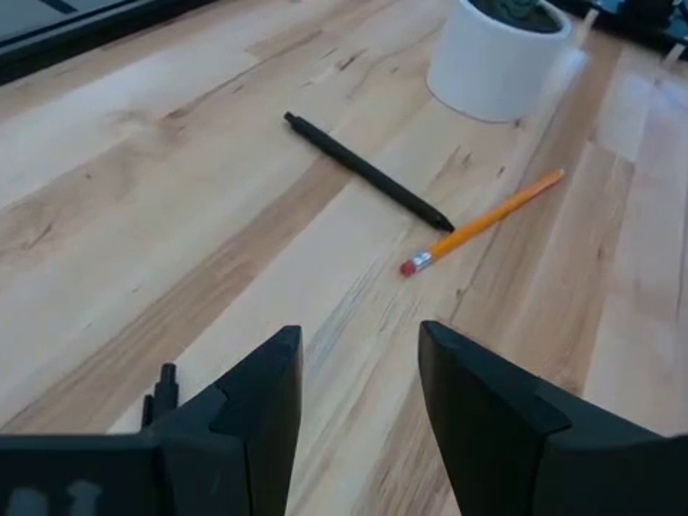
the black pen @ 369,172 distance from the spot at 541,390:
25.7 cm
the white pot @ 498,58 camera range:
36.6 cm
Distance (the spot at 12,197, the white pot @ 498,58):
34.7 cm
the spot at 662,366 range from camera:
27.7 cm
